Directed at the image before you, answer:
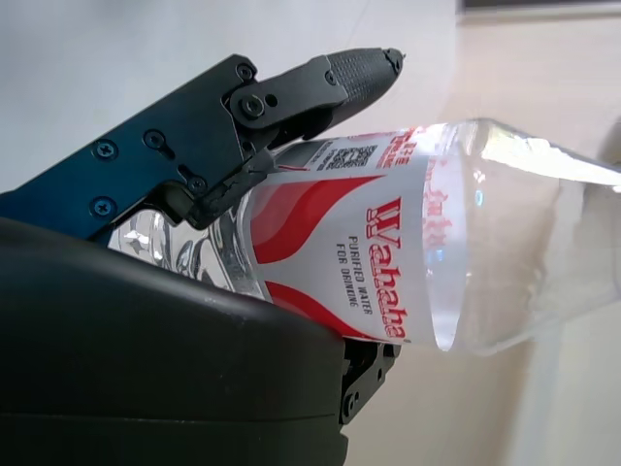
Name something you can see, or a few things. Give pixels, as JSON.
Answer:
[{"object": "bottle", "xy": [388, 263]}]

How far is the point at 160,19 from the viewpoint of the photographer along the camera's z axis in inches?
9.55

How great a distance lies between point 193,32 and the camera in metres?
0.27

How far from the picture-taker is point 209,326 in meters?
0.06

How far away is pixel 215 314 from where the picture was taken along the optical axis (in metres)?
0.06

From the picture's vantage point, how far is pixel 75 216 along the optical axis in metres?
0.07
